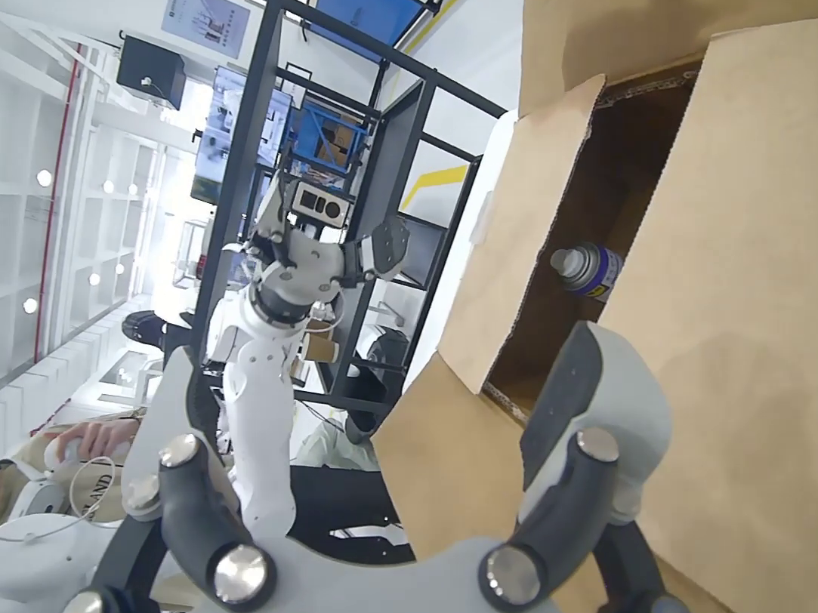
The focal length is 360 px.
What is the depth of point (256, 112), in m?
0.716
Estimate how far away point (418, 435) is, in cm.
33.1
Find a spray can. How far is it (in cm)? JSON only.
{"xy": [590, 269], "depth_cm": 28.8}
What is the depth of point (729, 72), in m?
0.164
